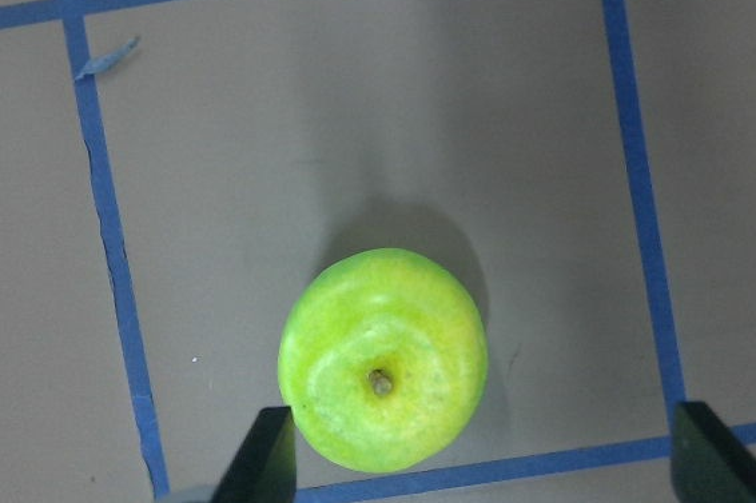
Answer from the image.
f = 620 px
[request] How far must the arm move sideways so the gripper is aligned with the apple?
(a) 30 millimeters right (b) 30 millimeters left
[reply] b
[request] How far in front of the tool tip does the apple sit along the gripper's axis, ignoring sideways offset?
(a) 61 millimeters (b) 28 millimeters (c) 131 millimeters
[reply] a
